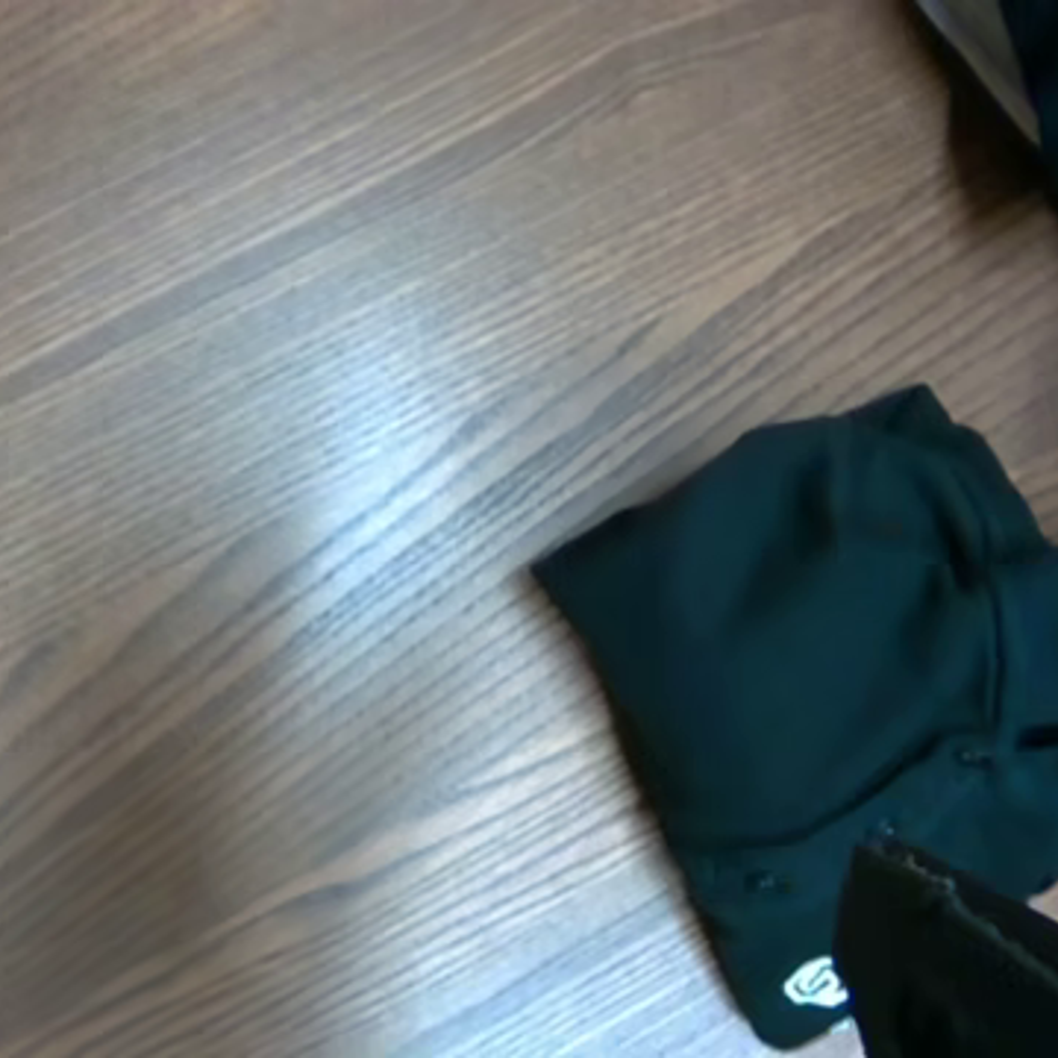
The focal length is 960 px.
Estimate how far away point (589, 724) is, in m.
0.360
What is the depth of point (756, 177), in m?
0.379
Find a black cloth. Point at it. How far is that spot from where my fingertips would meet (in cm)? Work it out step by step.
Where the fingertips would meet: pixel (379, 869), depth ≈ 9.5 cm
Black cloth: pixel (844, 630), depth ≈ 31.6 cm
Ahead = object depth − fingertip depth = 31.6 − 9.5 = 22.1 cm
Right of the fingertips ≈ 15.2 cm
Down from the fingertips ≈ -0.1 cm
Total distance = √(ahead² + right² + down²) = √(22.1² + 15.2² + (-0.1)²) = 26.8 cm
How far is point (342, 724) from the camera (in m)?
0.351
